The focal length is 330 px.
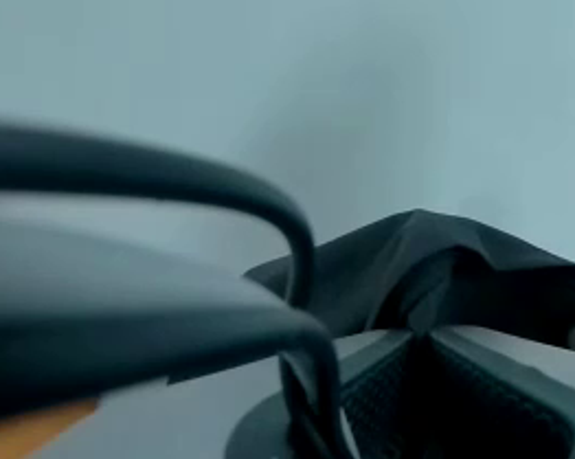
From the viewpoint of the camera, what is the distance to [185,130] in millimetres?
433

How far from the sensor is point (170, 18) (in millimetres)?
396

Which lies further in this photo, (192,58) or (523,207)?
(523,207)

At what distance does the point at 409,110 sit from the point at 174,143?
331mm

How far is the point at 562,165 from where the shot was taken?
0.476 m

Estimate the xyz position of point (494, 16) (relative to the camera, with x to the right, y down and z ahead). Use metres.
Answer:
(0.335, -0.367, 0.412)

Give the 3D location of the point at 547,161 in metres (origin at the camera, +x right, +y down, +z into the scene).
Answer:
(0.471, -0.114, 0.472)

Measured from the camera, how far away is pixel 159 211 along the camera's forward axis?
0.454 metres

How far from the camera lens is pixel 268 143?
446mm

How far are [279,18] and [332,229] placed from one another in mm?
304

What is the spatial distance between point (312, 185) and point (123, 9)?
34.6 cm

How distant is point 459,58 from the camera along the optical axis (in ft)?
1.406

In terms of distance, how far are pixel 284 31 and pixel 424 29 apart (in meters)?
0.217

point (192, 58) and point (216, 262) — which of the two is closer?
point (192, 58)

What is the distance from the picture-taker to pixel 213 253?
47.3 cm

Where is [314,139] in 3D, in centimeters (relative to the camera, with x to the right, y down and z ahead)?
(3.4, -12.2, 44.8)

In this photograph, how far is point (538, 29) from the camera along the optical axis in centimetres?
41.7

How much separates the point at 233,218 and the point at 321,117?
0.181 metres

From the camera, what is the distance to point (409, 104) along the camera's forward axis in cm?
44.3

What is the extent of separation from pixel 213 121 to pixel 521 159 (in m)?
0.502
